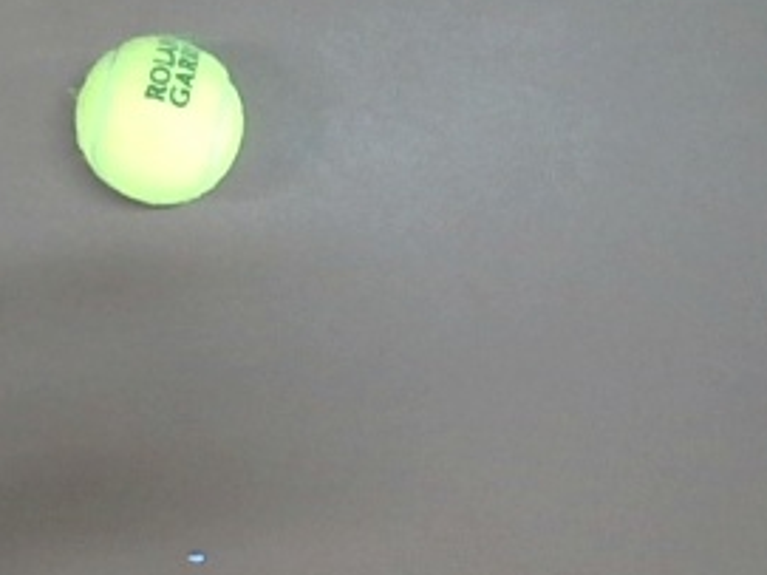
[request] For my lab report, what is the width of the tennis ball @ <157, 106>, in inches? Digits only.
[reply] 2.6
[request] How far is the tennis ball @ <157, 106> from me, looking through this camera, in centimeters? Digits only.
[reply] 42.3
